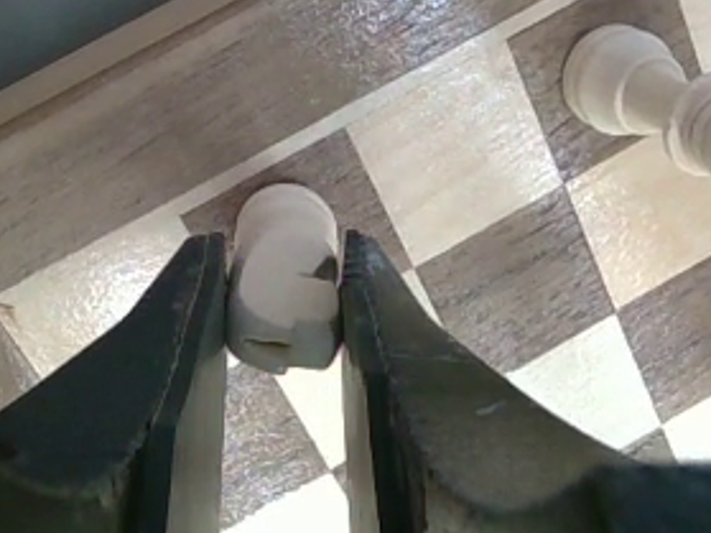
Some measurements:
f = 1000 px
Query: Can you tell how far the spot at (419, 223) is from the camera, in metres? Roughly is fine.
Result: About 0.17 metres.
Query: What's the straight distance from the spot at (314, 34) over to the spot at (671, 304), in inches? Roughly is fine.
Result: About 4 inches.
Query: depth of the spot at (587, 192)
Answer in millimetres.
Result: About 182 millimetres.
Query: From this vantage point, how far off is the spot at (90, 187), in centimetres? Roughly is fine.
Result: About 16 centimetres.
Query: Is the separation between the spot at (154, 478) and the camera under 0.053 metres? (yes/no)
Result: No.
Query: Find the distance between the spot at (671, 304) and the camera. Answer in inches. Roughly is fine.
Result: About 8 inches.
